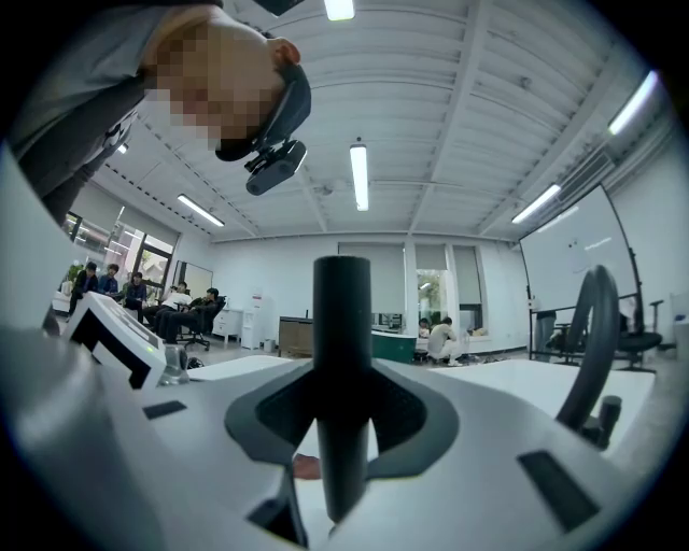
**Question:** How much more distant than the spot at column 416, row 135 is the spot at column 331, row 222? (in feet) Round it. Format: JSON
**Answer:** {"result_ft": 6}

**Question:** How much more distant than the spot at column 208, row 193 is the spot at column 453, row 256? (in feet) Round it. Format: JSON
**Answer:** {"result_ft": 3}

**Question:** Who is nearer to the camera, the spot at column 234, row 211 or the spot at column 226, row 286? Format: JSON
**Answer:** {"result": "spot at column 234, row 211"}

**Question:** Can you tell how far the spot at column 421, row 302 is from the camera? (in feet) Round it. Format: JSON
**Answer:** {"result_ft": 11}

